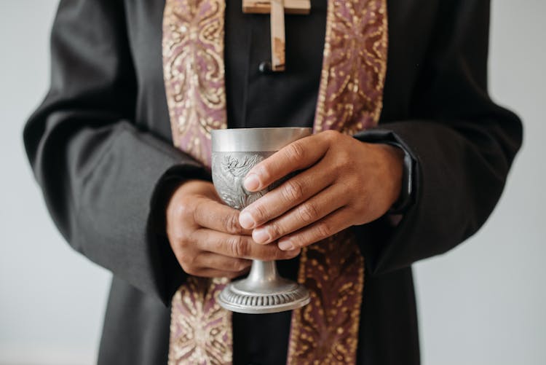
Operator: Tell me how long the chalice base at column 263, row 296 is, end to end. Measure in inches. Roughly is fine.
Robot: Roughly 3 in.
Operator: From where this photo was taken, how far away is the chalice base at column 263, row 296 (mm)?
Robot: Close to 516 mm.
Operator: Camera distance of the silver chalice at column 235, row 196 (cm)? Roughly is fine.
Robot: The silver chalice at column 235, row 196 sits about 49 cm away.
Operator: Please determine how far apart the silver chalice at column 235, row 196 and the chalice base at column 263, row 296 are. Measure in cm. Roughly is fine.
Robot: The distance is about 10 cm.
